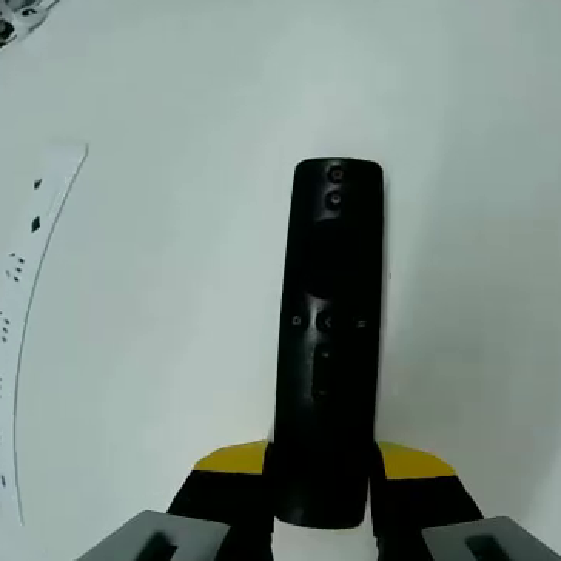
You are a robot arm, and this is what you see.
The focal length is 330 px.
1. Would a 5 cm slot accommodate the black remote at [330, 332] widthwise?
Yep
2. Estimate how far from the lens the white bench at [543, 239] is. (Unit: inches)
Close to 5 in.
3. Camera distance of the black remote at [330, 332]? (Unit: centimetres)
11 cm, roughly.
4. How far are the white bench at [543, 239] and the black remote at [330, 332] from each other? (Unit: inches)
The distance is about 5 in.
